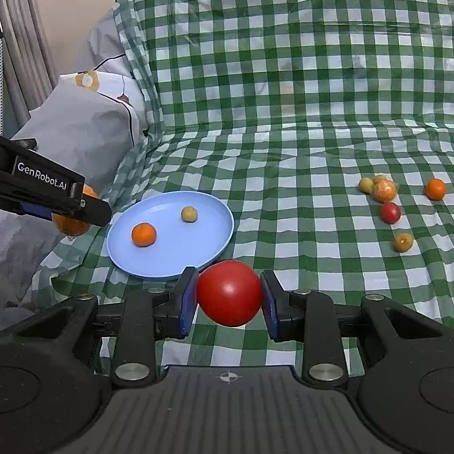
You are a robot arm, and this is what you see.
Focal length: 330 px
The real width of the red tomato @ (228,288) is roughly 1.0 in.
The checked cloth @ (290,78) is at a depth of 28.7 in.
